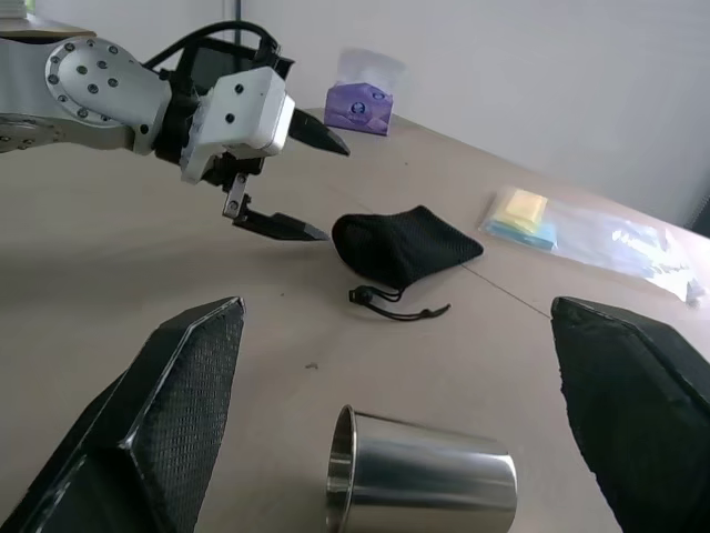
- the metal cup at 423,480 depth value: 18.9 cm
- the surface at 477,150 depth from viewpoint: 75.6 cm
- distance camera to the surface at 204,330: 8.0 cm
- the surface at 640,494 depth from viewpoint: 6.7 cm
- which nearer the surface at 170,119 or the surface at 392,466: The surface at 392,466
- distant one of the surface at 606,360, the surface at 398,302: The surface at 398,302
